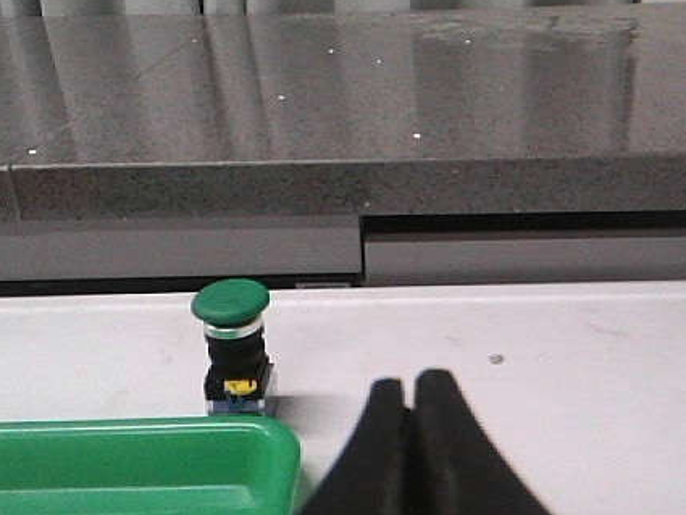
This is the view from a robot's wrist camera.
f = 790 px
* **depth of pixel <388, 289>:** 56.0 cm
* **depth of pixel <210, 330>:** 39.9 cm
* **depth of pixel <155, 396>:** 46.8 cm
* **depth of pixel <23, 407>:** 46.7 cm
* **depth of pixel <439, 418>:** 9.7 cm
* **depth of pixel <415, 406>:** 10.3 cm
